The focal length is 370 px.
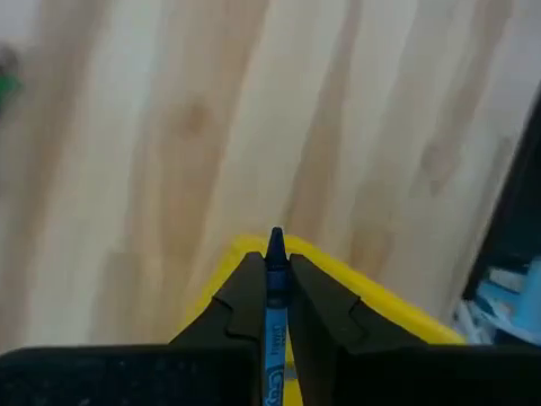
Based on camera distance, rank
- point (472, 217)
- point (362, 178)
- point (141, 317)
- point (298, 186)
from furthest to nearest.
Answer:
point (472, 217) → point (362, 178) → point (298, 186) → point (141, 317)

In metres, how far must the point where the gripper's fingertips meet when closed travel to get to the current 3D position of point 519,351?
0.076

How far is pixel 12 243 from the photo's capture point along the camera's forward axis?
13.9 centimetres

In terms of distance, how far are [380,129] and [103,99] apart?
151mm

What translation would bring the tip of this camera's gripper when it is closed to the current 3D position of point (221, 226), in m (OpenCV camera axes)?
(-0.027, -0.008, 0.074)

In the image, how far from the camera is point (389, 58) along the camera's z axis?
0.687ft

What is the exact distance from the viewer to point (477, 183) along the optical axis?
275 mm

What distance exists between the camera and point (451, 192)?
0.264 m

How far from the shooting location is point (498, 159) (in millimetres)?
280

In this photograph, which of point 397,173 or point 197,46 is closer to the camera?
point 197,46

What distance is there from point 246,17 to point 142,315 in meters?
0.148

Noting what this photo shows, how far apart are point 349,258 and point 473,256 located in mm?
127

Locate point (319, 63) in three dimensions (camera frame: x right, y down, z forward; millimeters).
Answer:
(24, -71, 188)

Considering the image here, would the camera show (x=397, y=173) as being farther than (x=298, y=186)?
Yes

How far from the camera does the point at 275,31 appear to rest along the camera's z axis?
0.173m

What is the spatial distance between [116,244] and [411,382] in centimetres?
14.7

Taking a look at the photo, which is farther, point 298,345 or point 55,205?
point 55,205

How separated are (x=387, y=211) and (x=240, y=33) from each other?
0.459 feet

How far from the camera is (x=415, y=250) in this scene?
0.261 m

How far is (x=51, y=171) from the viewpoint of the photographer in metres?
0.140

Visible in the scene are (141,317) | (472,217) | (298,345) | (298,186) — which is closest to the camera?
(298,345)

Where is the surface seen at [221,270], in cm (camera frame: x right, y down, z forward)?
(-2.5, 3.4, 18.2)

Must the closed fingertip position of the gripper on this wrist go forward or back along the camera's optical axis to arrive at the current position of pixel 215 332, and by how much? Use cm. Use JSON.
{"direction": "back", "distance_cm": 4.8}

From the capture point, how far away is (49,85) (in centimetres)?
13.3

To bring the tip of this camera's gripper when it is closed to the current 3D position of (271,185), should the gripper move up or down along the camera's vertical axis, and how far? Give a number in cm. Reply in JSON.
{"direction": "up", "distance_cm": 2.9}

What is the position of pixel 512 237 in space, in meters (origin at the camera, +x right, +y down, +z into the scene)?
(0.191, 0.027, 0.302)

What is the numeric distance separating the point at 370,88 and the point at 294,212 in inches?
3.18
